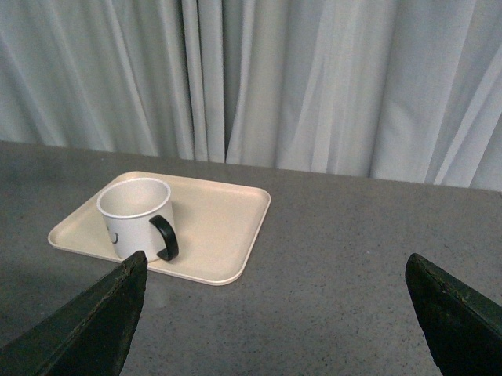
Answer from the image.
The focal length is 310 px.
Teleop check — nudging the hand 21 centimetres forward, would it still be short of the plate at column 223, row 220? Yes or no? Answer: yes
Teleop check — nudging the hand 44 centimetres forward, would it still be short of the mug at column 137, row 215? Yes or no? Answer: no
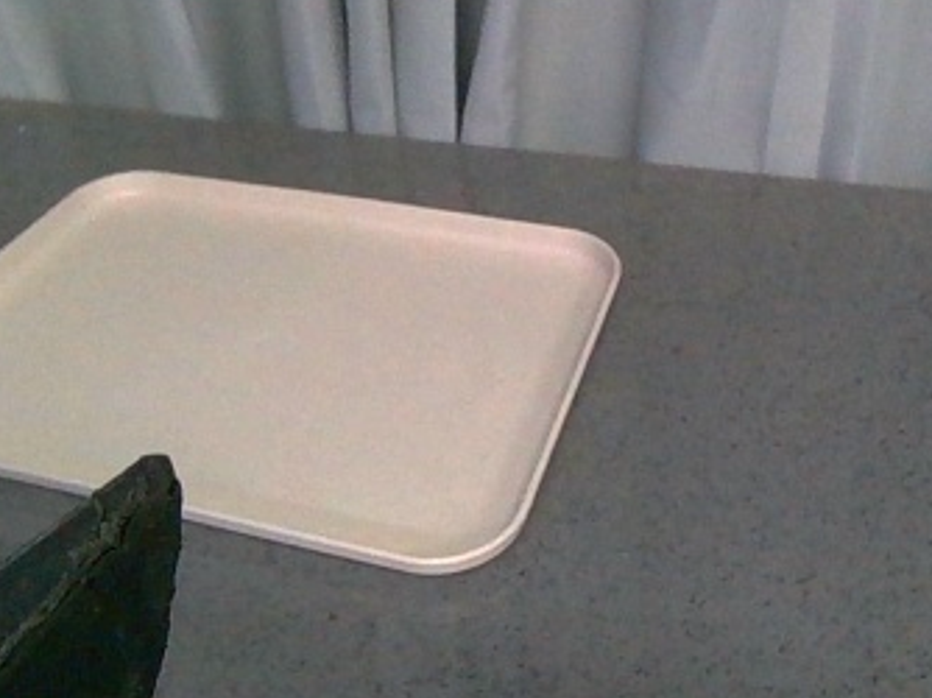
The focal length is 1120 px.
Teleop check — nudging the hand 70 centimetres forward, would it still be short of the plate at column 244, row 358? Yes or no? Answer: no
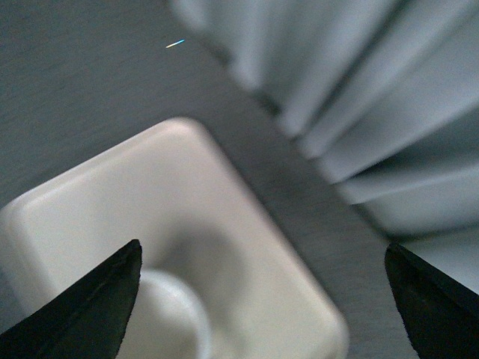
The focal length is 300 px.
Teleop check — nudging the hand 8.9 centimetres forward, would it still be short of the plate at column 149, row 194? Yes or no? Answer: yes
